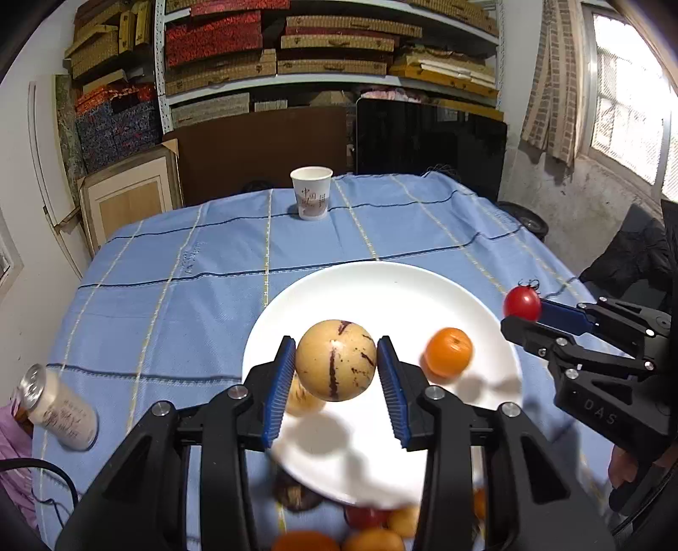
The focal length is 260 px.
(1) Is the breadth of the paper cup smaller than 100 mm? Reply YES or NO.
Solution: YES
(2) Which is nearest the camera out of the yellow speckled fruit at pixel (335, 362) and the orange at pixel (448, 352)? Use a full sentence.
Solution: Between the yellow speckled fruit at pixel (335, 362) and the orange at pixel (448, 352), the one closer to the camera is the yellow speckled fruit.
